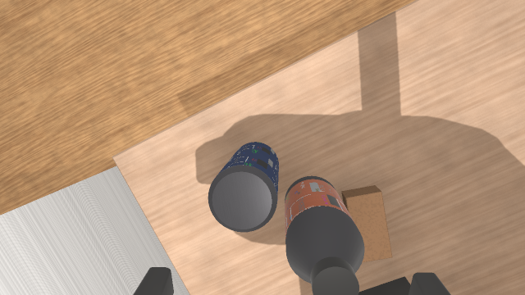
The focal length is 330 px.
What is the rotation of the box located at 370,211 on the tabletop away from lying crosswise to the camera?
Approx. 78°.
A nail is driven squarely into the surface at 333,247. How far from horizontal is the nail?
Approx. 28°.
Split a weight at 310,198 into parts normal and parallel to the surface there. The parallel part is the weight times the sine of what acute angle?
Approx. 90°.
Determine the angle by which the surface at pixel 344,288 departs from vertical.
Approx. 90°.
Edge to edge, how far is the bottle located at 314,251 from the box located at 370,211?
Approx. 4 mm.
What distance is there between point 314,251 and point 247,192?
Approx. 64 mm.
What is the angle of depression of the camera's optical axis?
Approx. 80°.
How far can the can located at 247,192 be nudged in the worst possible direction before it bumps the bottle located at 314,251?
Approx. 21 mm.
